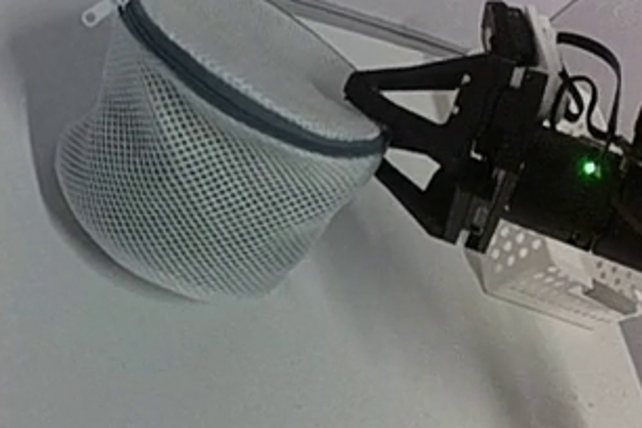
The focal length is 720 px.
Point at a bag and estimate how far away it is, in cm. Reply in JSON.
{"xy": [208, 150], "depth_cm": 33.9}
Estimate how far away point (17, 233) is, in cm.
39.4
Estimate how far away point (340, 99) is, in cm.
37.1
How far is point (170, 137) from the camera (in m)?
0.34
